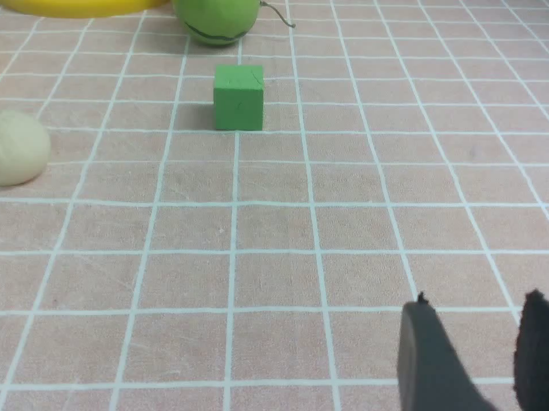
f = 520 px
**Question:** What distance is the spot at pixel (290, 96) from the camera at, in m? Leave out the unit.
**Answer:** 0.409

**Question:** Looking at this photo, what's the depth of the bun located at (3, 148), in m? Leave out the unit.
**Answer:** 0.303

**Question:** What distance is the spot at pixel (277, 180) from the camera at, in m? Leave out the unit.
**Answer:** 0.334

